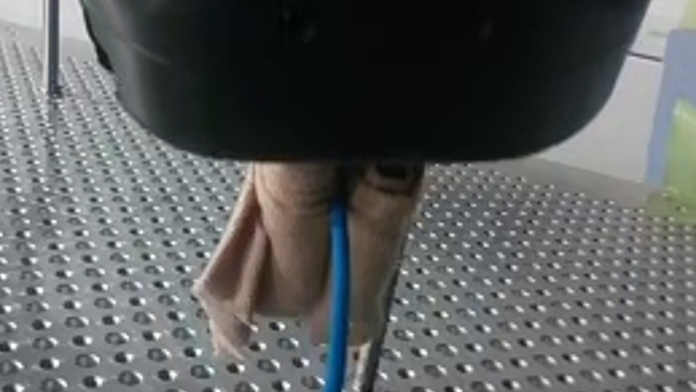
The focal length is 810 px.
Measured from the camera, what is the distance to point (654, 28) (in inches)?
41.35

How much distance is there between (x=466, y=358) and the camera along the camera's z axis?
1.174ft

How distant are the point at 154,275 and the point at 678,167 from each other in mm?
453

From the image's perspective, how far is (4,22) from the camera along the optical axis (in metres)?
0.793

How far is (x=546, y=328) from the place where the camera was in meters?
0.396

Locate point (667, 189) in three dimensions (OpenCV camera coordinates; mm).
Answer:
(238, -4, 638)

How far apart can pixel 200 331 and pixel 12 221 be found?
0.439 feet

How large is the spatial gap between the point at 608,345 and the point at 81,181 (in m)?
0.298

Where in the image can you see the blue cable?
(331, 347)

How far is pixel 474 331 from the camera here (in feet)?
1.252

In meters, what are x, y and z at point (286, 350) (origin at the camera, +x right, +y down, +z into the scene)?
(-0.026, 0.065, 0.339)

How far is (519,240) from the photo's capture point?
495 millimetres

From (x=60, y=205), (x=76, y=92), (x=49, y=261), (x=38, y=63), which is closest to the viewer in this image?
(x=49, y=261)

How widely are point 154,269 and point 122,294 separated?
3.2 centimetres

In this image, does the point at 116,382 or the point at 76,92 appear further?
the point at 76,92

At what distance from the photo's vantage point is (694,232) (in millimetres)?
559

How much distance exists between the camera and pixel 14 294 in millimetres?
341

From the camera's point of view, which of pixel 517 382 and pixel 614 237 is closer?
pixel 517 382
